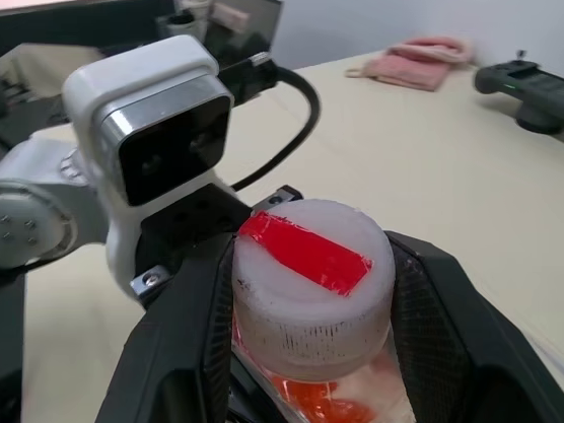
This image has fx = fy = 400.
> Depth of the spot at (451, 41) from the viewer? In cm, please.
76.3
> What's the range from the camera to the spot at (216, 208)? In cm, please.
16.1
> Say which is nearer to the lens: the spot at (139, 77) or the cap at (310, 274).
cap at (310, 274)
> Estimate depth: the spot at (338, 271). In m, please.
0.083
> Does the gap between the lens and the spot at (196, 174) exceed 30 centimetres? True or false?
False.
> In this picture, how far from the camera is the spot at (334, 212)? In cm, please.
9.7
